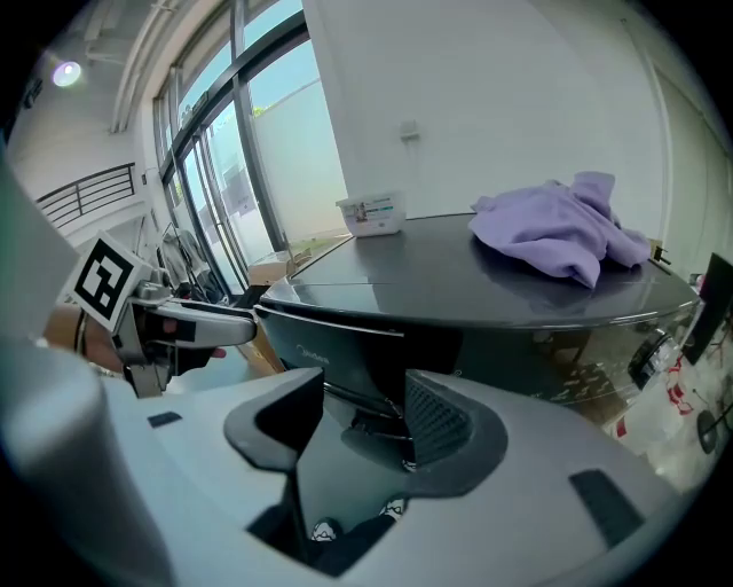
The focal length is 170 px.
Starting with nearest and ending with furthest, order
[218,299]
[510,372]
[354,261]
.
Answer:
[510,372] < [354,261] < [218,299]

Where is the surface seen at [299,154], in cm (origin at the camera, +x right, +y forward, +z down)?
(-51.3, 108.1, -100.6)

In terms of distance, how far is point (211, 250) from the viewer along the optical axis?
202.4 cm

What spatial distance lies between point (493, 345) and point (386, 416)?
0.461 feet

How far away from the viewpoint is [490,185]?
64.4 centimetres

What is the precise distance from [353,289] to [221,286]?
3061 mm

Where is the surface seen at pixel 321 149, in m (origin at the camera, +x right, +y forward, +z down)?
(-0.324, 1.021, -0.970)

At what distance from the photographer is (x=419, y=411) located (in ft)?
0.288

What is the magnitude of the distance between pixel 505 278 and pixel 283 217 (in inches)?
65.42

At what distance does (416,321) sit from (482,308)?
0.158 feet

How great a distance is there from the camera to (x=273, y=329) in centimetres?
19.7

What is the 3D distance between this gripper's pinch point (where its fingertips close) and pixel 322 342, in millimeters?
62

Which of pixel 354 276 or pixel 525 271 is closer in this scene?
pixel 525 271

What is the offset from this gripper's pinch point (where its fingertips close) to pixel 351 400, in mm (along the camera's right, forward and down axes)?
(-12, 75, 81)

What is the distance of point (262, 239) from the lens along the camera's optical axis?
1618mm

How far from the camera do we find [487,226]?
187 mm

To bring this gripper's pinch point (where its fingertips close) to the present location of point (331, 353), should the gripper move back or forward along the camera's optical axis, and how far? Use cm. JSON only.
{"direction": "forward", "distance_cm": 5.1}

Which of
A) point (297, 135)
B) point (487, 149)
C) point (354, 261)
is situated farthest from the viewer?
point (297, 135)

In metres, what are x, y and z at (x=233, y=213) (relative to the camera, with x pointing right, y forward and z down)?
(-1.501, 1.575, -0.814)

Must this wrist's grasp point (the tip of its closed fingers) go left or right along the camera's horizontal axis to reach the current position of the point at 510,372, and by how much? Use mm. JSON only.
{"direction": "right", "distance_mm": 111}

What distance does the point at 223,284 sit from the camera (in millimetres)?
2248

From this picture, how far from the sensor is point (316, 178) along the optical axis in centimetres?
113.8

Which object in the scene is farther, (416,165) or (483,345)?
(416,165)

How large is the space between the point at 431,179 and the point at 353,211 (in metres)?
0.595

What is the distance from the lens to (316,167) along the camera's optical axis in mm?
1098

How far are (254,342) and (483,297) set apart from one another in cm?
105.8

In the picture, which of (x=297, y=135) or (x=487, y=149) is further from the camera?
(x=297, y=135)
